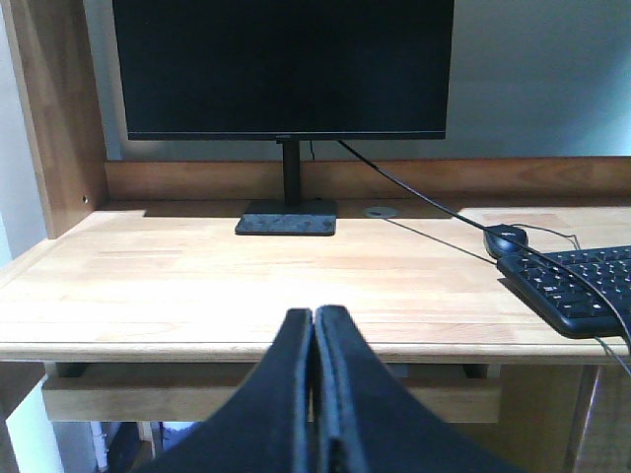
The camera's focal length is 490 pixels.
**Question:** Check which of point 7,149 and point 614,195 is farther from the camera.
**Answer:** Farther: point 614,195

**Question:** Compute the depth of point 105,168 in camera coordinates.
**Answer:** Looks like 99.9 cm.

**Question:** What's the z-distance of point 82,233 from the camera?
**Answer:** Depth: 84.4 cm.

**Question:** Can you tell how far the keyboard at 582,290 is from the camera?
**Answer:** Around 57.5 cm.

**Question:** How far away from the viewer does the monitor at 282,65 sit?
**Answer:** 79.1 cm.

